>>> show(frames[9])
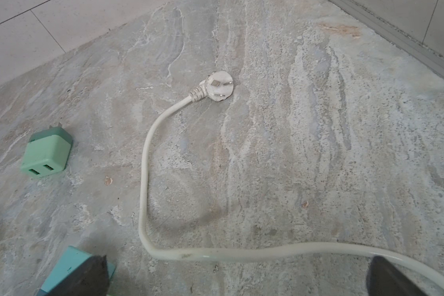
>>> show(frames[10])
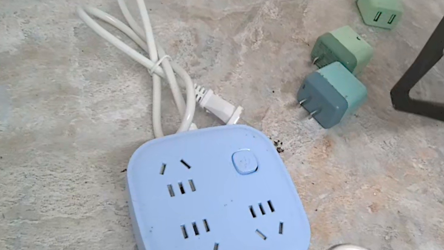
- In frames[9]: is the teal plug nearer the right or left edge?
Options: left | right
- left
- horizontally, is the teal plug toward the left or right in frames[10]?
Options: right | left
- right
